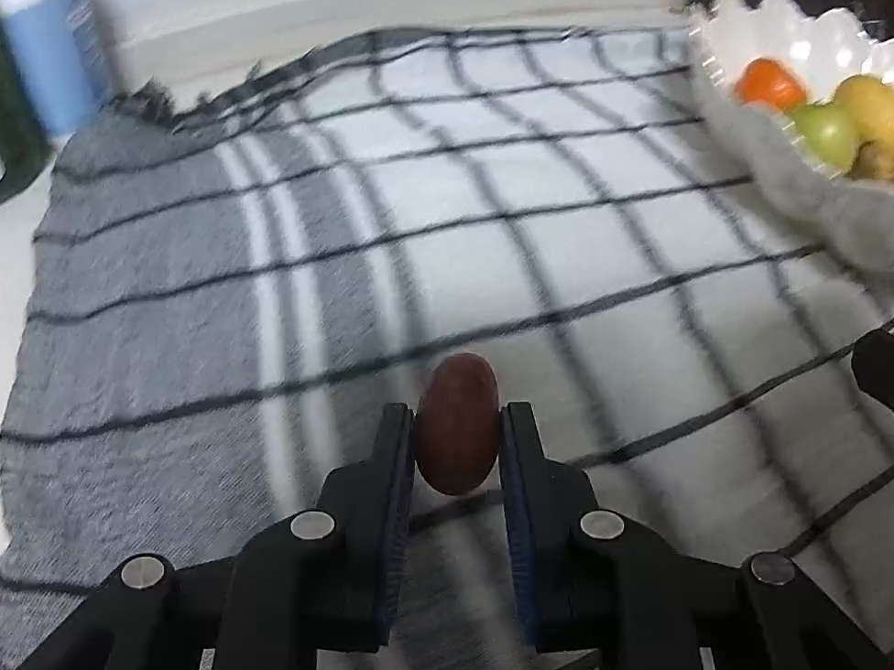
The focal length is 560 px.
- Please work out how wide the small reddish-brown fruit at [459, 424] is. No need to be exact.
- In reality, the small reddish-brown fruit at [459, 424] is 2 centimeters wide.
- What's the z-distance of the small reddish-brown fruit at [459, 424] from the camera? No need to be exact.
- In camera coordinates, the small reddish-brown fruit at [459, 424] has a depth of 11 centimeters.
